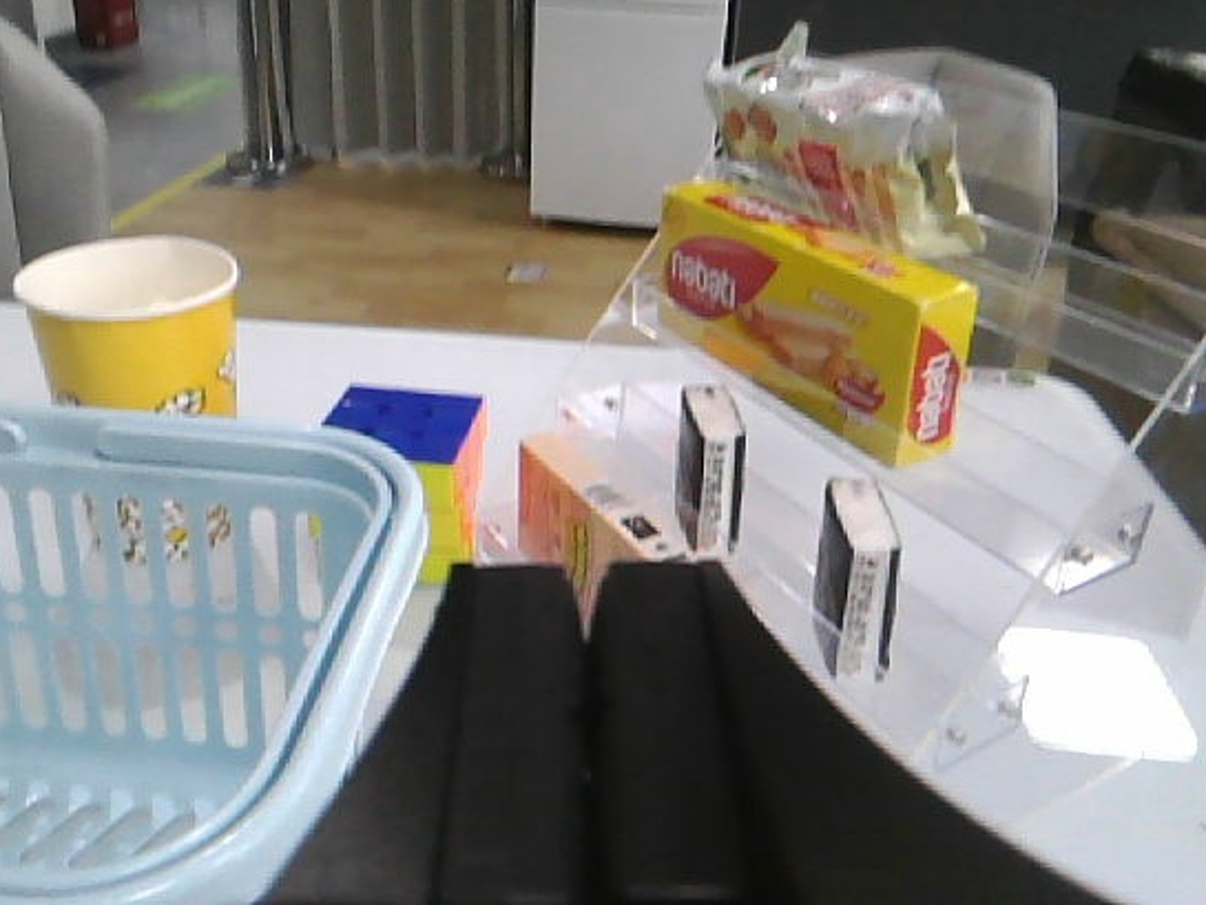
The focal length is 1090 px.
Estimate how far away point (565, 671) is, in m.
0.095
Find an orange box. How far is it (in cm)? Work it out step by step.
Pixel: (855, 330)
Edge pixels: (778, 394), (844, 232)
Size in the image = sqrt((844 - 778)^2 + (394 - 232)^2) = 175 px
True size: about 9.0 cm
Distance = focal length * true size / size in the image = 1090 * 9.0 / 175 = 56.1 cm
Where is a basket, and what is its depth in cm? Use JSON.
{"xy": [133, 616], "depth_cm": 47.6}
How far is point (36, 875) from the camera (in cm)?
26.2
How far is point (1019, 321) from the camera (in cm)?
49.4
